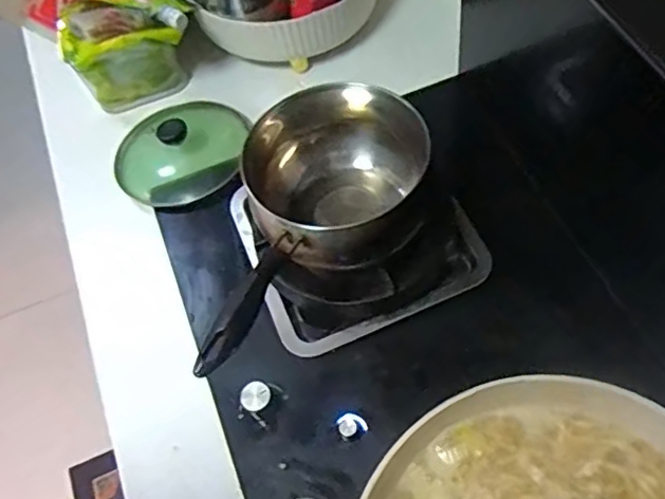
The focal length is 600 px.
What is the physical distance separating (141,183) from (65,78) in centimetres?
29.7

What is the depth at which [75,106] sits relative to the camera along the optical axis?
102.1 cm

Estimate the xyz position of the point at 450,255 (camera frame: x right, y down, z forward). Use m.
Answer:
(0.135, 0.007, 0.663)

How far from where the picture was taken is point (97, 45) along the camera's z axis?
0.811 meters

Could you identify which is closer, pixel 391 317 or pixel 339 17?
pixel 391 317

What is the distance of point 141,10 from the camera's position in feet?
2.570

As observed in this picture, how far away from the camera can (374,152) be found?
0.668m

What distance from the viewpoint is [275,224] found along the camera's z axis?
0.555 metres

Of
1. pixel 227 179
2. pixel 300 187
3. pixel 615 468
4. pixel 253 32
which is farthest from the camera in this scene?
pixel 253 32

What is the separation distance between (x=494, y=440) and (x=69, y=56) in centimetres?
73.8

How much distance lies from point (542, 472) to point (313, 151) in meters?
0.388

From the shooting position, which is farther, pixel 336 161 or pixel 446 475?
pixel 336 161

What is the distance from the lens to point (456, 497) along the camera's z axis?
45.5cm

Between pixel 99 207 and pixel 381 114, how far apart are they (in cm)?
64.3

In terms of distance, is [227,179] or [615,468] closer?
[615,468]

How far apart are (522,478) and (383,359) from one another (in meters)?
0.212

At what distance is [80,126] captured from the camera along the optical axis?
3.359 ft

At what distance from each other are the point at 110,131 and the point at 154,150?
22.3 cm

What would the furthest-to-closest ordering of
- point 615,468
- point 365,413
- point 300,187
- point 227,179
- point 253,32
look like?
point 253,32 > point 227,179 > point 300,187 > point 365,413 > point 615,468

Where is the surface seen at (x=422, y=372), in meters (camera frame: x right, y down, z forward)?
(0.097, 0.131, 0.626)

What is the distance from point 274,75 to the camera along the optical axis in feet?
2.968

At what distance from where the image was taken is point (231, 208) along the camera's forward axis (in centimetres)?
78.1

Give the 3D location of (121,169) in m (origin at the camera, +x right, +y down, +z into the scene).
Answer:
(-0.267, -0.101, 0.817)
